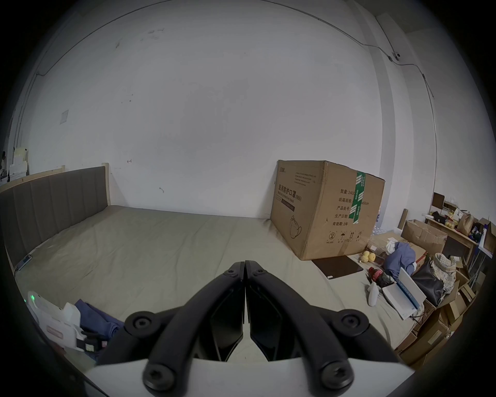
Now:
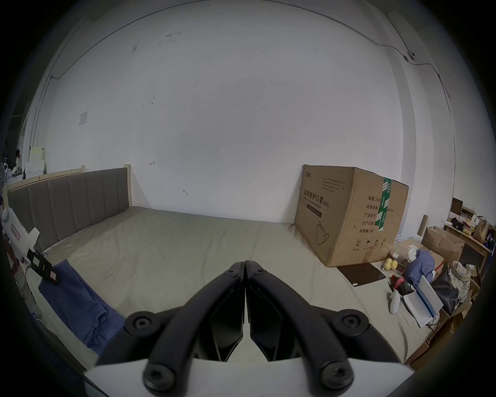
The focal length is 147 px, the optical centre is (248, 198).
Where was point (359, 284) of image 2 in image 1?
[334, 276]
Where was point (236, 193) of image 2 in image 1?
[211, 189]
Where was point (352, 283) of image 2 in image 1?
[327, 275]
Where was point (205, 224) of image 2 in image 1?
[181, 221]
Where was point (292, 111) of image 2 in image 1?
[268, 107]
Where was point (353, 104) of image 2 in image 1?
[331, 101]
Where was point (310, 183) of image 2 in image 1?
[284, 178]
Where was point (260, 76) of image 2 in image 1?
[237, 73]
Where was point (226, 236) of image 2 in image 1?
[200, 231]
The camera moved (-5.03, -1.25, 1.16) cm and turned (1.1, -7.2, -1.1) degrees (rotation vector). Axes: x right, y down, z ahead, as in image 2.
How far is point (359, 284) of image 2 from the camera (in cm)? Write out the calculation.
In image 1: (334, 276)
Lens distortion: too large to triangulate
Depth by eye ≈ 45.7 cm
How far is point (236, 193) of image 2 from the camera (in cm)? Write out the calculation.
In image 1: (211, 189)
Lens distortion: small
Without the rotation = (211, 189) rotated by (-1.1, 7.2, 1.1) degrees = (230, 191)
Shift in x = 230 − 236 = -6 px, too small to triangulate
Depth by eye ≈ 112.1 cm
